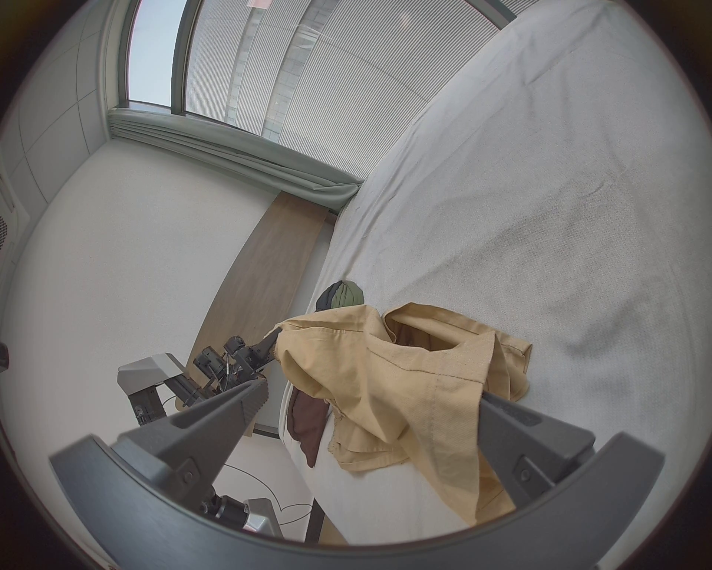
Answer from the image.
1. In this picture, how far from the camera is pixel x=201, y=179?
105.5 centimeters
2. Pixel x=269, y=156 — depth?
102.1 centimeters
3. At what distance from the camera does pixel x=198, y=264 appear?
88.6 centimeters
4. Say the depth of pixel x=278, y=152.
101.3 centimeters
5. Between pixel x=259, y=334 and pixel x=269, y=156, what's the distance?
107.3 centimeters
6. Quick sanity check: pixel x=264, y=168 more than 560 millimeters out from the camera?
yep
